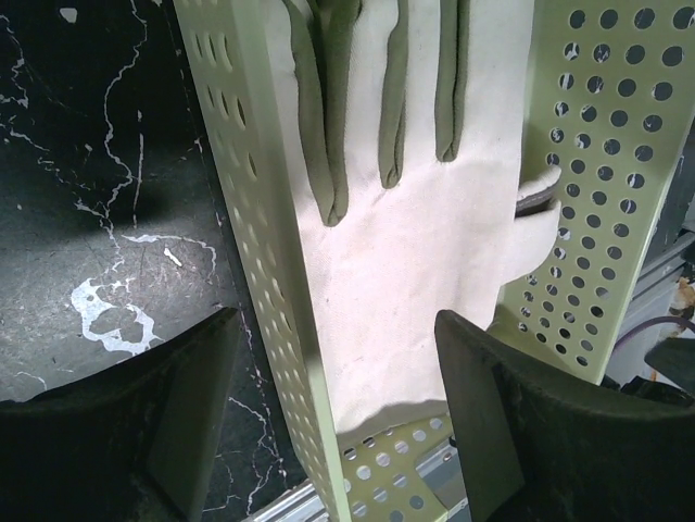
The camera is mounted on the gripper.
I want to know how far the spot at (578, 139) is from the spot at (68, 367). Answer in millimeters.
Best guess: 281 mm.
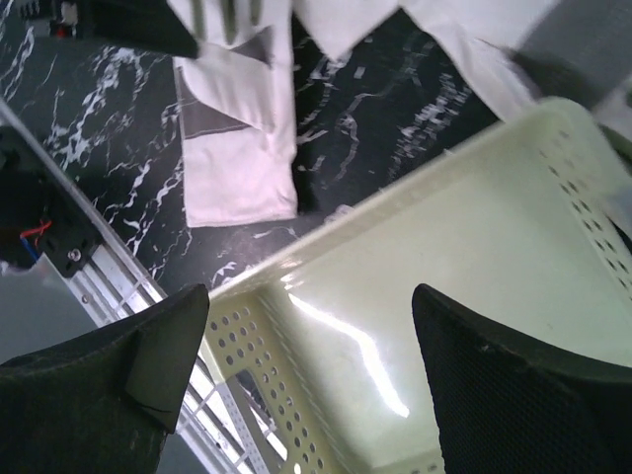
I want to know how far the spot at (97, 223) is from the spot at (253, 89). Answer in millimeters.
Best guess: 245 mm.
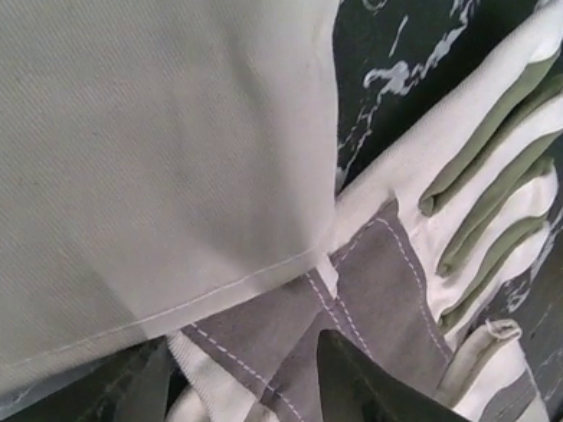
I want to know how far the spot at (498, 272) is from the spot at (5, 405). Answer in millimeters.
Best guess: 206 mm.
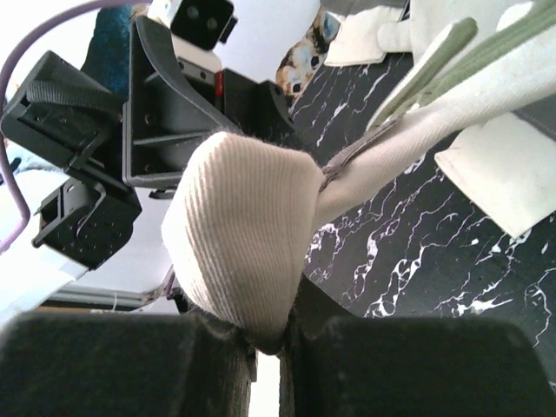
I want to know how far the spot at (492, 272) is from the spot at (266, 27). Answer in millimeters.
Best guess: 527 mm.
